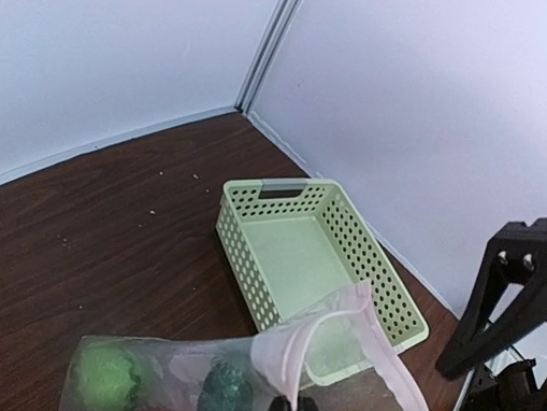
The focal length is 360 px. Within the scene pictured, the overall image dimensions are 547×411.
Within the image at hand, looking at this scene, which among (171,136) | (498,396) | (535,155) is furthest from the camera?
(171,136)

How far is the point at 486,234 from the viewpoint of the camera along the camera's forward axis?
578mm

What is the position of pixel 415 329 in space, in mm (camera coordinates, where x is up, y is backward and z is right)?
(-171, -455, 197)

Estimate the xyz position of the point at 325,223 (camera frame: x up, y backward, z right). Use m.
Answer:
(-0.030, -0.611, 0.088)

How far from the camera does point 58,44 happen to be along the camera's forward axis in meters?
0.40

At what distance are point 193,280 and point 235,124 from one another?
1.290ft

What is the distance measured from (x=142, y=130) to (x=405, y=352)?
59.2 centimetres

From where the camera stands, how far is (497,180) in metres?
0.54

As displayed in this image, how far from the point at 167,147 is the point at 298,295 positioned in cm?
34.1

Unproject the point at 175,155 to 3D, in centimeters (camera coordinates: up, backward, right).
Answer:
(8.8, -61.6, -17.2)

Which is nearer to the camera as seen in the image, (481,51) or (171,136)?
(481,51)

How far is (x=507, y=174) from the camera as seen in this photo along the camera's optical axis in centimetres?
52.2

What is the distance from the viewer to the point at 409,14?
1.756 feet

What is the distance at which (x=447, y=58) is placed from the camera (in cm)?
52.4

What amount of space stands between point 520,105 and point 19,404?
30.72 inches

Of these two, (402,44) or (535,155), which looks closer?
(535,155)

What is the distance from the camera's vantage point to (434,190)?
618 millimetres

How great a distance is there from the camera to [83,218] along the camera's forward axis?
18.03 inches

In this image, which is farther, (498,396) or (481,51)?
(481,51)

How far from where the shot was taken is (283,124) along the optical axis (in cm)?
78.2

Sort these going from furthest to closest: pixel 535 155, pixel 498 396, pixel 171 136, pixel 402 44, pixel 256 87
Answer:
pixel 256 87
pixel 171 136
pixel 402 44
pixel 535 155
pixel 498 396

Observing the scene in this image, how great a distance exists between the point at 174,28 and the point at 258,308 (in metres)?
0.45

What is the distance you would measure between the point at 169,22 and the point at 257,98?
0.32 m
